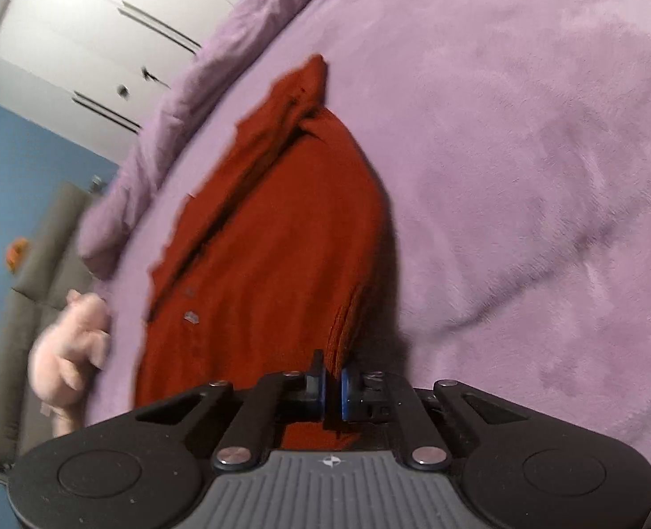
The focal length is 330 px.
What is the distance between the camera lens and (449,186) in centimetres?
15.6

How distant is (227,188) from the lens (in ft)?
1.295

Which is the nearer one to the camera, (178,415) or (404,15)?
(178,415)

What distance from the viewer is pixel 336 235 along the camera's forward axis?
7.85 inches

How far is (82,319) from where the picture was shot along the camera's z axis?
761 millimetres

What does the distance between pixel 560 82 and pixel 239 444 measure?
196 millimetres

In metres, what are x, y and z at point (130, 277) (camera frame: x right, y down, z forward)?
(-0.594, 0.033, 0.885)

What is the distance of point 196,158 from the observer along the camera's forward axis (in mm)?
752

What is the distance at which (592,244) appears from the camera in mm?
104

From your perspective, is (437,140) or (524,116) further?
(437,140)

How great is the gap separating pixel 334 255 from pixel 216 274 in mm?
171

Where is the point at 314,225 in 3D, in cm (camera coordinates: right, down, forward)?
(-0.7, -2.7, 22.7)

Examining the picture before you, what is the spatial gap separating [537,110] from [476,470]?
0.156 metres

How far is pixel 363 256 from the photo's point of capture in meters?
0.171

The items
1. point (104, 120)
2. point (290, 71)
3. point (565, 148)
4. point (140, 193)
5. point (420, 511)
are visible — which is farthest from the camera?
point (104, 120)

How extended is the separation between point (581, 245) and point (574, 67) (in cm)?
9.8

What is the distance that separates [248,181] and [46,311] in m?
1.662

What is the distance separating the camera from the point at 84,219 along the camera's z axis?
1.285 m

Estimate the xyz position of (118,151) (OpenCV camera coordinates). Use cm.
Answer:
(-171.6, -95.6, 225.0)

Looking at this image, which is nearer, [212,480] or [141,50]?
[212,480]

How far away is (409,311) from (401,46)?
0.250 m

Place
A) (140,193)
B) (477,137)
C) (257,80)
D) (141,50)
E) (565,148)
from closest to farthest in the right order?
(565,148) < (477,137) < (257,80) < (140,193) < (141,50)

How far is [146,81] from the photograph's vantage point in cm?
186.6
